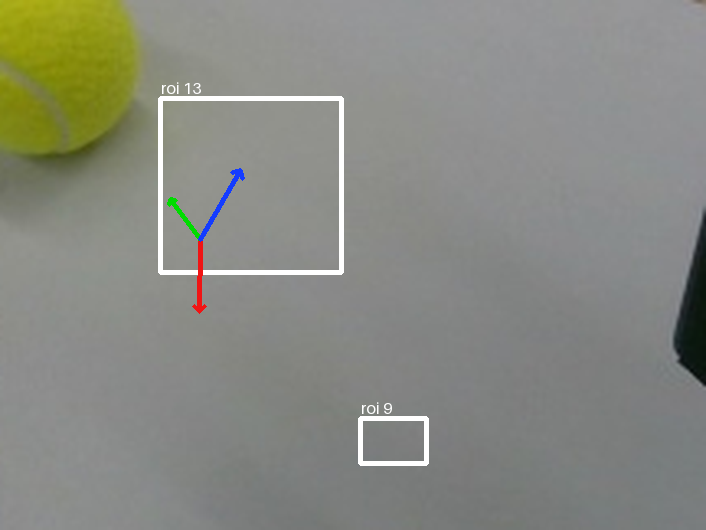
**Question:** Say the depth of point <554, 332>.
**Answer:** 8.5in

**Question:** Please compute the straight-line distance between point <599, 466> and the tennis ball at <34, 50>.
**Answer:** 7.6in

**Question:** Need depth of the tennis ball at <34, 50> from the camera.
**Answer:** 7.8in

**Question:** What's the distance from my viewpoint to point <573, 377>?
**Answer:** 8.2in

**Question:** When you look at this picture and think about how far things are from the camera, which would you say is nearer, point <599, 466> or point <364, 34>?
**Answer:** point <599, 466>

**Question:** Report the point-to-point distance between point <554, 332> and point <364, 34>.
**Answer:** 6.0in

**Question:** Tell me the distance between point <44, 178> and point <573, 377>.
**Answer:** 7.2in

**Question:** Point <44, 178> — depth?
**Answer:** 9.4in

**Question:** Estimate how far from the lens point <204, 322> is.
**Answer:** 8.2in

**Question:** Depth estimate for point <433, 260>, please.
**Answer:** 9.0in

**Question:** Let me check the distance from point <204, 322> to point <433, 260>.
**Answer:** 2.9in

